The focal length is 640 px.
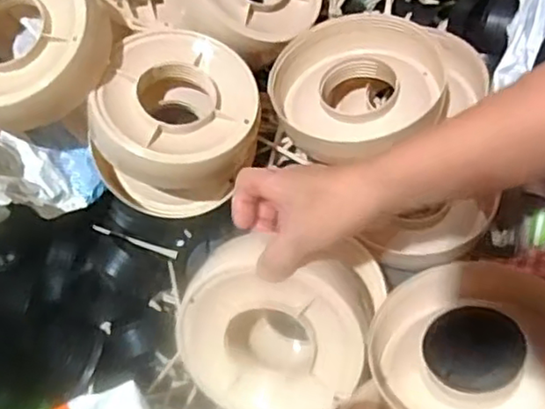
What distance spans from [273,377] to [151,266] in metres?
0.223

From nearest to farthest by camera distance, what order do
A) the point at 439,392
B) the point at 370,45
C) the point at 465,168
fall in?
the point at 465,168, the point at 439,392, the point at 370,45

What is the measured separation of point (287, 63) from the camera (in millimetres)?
637

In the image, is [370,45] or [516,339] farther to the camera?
[370,45]

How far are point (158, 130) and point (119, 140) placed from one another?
0.035m

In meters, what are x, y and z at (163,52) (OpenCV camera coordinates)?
(-0.101, -0.142, 0.614)

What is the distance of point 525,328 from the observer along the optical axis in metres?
0.474

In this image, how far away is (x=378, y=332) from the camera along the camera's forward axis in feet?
1.700

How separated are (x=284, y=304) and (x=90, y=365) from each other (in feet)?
0.766

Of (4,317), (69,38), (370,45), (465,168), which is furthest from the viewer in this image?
(4,317)

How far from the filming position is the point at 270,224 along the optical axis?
50.8cm

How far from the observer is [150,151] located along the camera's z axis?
1.886ft

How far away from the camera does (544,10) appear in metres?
0.608

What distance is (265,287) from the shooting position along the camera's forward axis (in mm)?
484

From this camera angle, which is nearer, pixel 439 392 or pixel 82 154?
pixel 439 392

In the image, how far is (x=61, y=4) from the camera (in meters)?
0.568

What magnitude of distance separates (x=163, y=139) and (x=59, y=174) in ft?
0.454

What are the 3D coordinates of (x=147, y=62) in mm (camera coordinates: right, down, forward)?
(-115, -131, 606)

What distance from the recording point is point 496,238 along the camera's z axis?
2.094ft

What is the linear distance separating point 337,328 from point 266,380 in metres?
0.079

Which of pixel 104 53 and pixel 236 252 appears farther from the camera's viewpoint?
pixel 104 53

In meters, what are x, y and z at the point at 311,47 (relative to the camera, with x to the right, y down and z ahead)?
(0.038, -0.152, 0.629)

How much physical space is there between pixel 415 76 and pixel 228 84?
180mm
